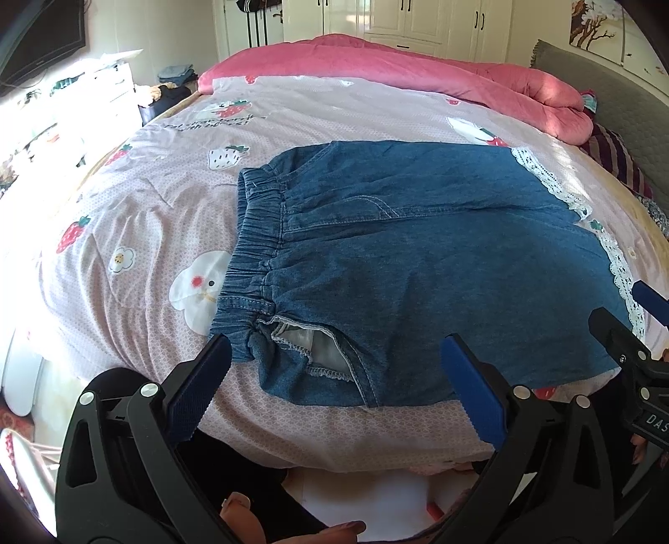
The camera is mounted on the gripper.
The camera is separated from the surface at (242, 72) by 68.5 cm.
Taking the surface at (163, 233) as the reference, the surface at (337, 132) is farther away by 15.9 cm.
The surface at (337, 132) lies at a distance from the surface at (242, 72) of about 63.3 cm.
